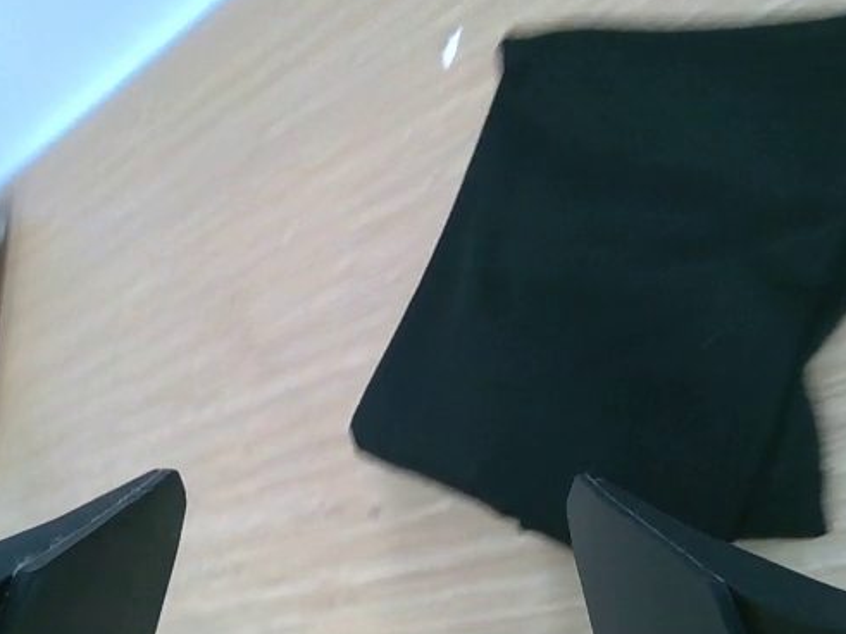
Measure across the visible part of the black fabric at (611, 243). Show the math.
Physical span ≈ 16.3 cm
Opposite edges: (457, 198), (843, 311)
Span in the image = √((843 − 457)² + (311 − 198)²) = 402 px
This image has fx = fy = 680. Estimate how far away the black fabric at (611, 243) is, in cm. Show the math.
Distance from the camera = focal length × physical span ÷ span in the image = 680 × 16.3 ÷ 402 = 27.6 cm
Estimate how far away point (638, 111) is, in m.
0.28
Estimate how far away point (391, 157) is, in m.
0.38
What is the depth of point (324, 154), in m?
0.41
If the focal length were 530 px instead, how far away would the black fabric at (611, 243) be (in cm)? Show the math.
Distance from the camera = focal length × physical span ÷ span in the image = 530 × 16.3 ÷ 402 = 21.5 cm
